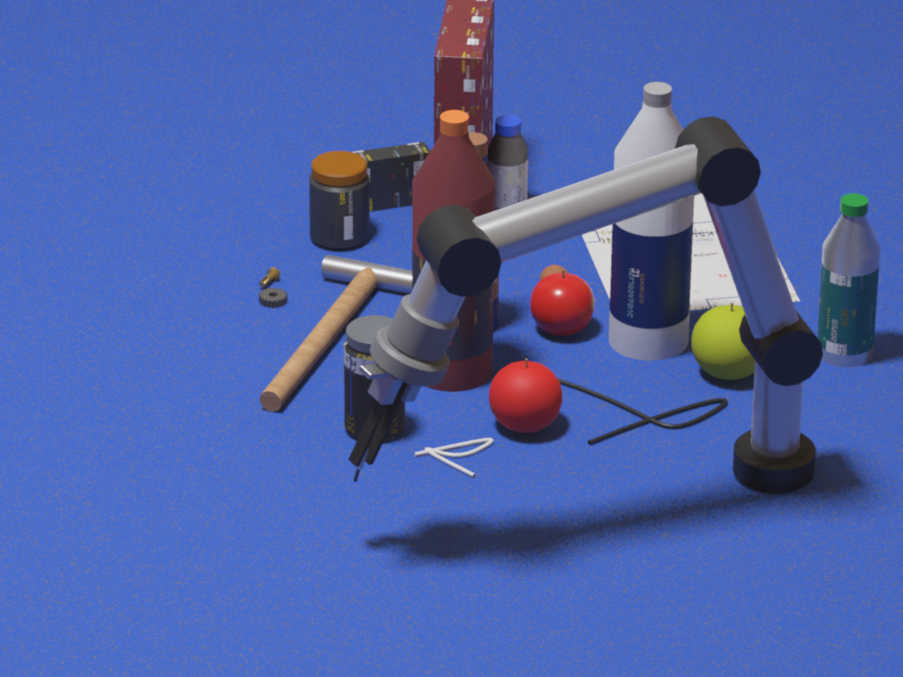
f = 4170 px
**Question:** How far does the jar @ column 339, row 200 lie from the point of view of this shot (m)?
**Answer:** That's 4.73 metres.

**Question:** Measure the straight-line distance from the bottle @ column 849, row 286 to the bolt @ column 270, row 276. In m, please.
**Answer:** approx 0.66 metres

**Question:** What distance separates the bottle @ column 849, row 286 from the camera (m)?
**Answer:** About 4.50 metres.

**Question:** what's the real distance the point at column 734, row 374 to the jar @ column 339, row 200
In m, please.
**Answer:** Around 0.53 metres, point to point.

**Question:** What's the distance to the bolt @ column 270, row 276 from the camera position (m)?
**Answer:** About 4.70 metres from the camera.

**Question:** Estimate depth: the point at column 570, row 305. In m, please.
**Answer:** 4.57 metres, roughly.

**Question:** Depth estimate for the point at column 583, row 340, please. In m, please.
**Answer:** Estimated at 4.60 metres.

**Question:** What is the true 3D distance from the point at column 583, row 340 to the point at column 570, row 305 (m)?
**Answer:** About 0.05 metres, straight-line.

